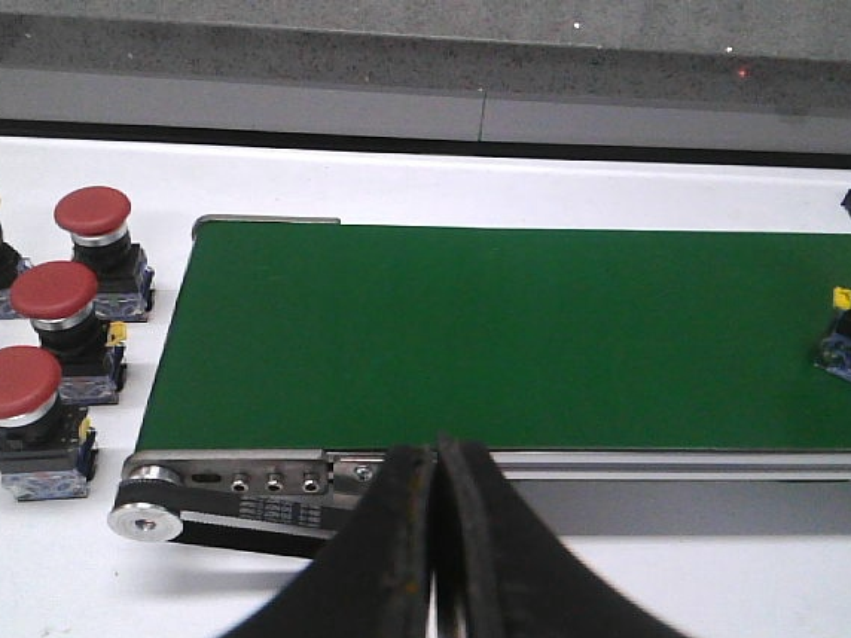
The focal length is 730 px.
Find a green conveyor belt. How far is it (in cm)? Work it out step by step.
Pixel: (319, 335)
Opposite edges: (168, 335), (820, 335)
Apparent size = 820 - 168 = 652 px
Real size: about 31.7 cm
Distance from the camera = focal length * real size / apparent size = 730 * 31.7 / 652 = 35.5 cm
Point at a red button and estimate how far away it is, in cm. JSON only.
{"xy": [15, 379], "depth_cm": 30.8}
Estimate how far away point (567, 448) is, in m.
0.308
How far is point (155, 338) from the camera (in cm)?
42.9
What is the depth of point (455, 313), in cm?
36.1
